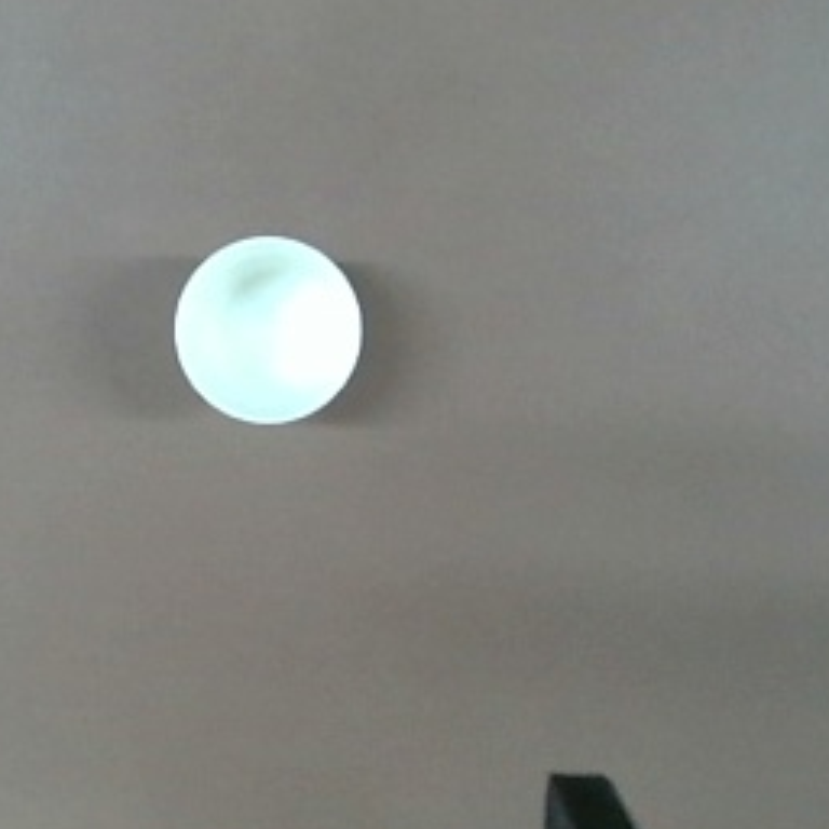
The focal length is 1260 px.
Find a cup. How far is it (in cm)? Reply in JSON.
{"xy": [263, 331], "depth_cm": 53.6}
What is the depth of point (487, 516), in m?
0.61
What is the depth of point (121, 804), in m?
0.62
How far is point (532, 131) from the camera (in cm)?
59.2
